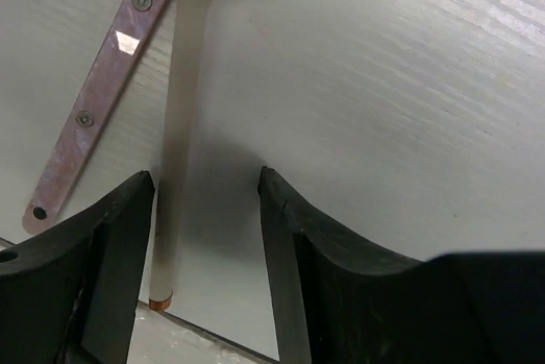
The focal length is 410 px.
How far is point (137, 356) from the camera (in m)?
0.180
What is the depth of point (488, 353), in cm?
3.0
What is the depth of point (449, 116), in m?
0.133
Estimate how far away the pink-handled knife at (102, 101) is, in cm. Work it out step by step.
Actual size ≈ 1.4 cm
Opposite edges: (80, 90), (115, 107)
Apparent size = √((115 − 80)² + (107 − 90)²) = 39 px
Distance = focal length × actual size ÷ apparent size = 410 × 1.4 ÷ 39 = 14.7 cm
